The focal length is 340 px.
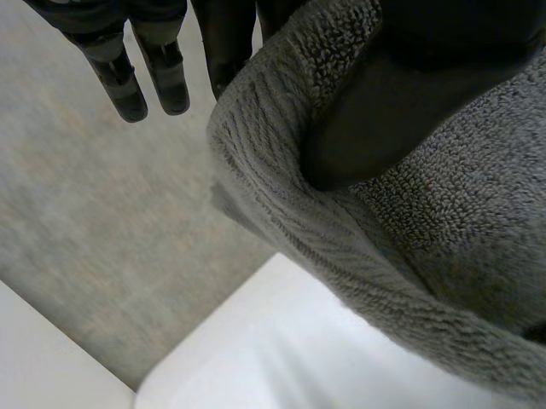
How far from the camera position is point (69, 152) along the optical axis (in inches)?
22.72

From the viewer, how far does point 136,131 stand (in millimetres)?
607

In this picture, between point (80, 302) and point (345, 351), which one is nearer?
point (345, 351)

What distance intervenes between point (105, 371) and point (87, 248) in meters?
0.230

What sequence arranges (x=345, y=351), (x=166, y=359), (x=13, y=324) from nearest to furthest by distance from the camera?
1. (x=345, y=351)
2. (x=13, y=324)
3. (x=166, y=359)

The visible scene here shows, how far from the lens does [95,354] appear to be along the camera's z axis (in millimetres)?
617

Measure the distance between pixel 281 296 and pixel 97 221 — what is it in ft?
1.162

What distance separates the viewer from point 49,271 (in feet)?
1.916

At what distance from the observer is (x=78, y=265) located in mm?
597

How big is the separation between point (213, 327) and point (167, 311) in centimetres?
10.0

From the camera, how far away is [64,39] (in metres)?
0.560

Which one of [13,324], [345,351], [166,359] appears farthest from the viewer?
[166,359]

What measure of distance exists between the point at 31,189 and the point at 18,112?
0.128 m

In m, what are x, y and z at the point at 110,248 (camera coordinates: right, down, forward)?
(-0.299, 0.075, 0.611)

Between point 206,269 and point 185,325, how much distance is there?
11.9cm

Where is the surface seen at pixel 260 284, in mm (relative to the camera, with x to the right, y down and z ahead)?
(-25, 147, 641)

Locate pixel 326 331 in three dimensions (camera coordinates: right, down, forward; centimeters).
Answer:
(6.9, 16.5, 44.2)

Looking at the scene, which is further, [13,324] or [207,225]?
[207,225]

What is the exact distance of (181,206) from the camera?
0.642m

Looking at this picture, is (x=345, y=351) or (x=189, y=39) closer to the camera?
(x=345, y=351)

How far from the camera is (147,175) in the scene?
0.619 metres

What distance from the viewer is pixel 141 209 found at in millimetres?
621

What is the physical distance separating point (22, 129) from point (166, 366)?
487 mm
